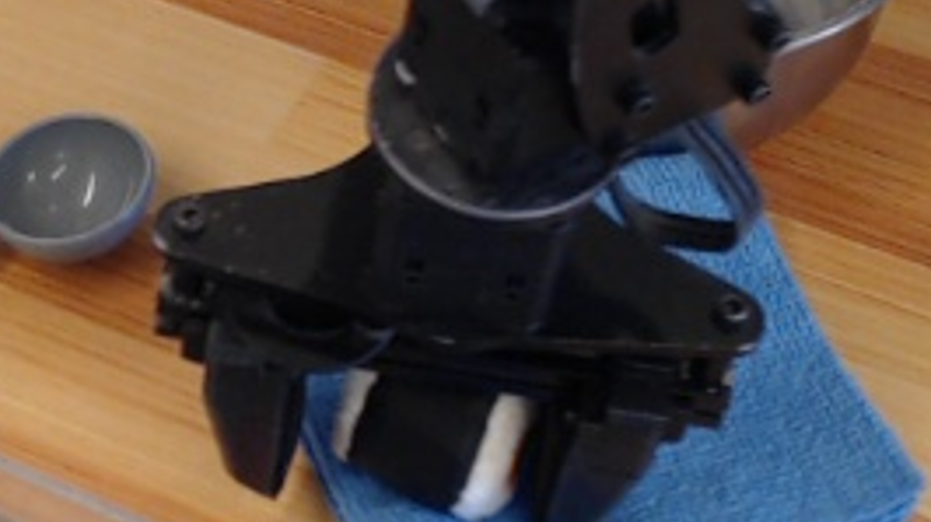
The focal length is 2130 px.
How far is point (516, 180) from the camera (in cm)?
30.8
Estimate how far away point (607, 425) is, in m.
0.359
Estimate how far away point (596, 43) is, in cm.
27.4
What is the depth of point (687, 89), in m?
0.300
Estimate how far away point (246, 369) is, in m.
0.360
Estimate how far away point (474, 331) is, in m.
0.347
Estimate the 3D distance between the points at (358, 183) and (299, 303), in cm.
2.4
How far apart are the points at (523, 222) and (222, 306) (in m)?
0.073
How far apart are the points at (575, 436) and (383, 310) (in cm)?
5.1
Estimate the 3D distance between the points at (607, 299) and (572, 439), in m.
0.038
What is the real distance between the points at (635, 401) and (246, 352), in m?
0.066
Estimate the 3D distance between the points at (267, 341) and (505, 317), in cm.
4.3
